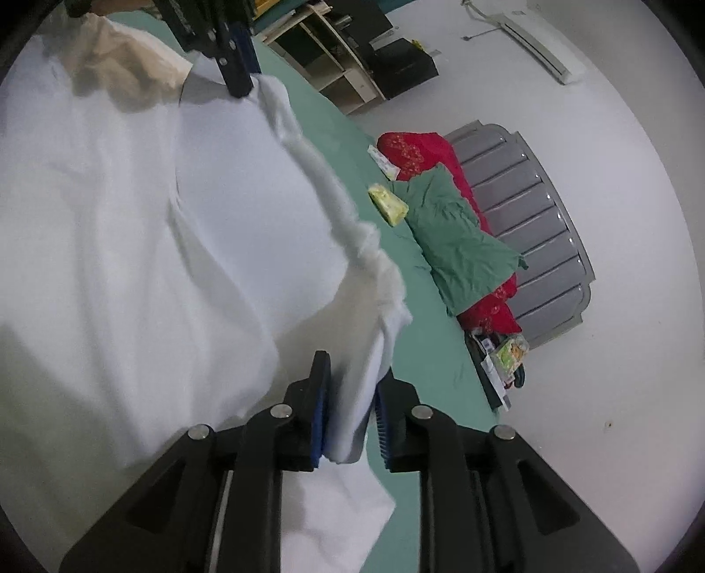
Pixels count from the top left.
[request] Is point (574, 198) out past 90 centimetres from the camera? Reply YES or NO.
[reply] YES.
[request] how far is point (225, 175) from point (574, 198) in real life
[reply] 189.4 centimetres.
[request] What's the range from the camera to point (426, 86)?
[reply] 149.0 centimetres.
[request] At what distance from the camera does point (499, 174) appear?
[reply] 137.4 centimetres.
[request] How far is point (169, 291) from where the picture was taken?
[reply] 10.6 centimetres.
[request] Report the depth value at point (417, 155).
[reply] 116.9 centimetres.
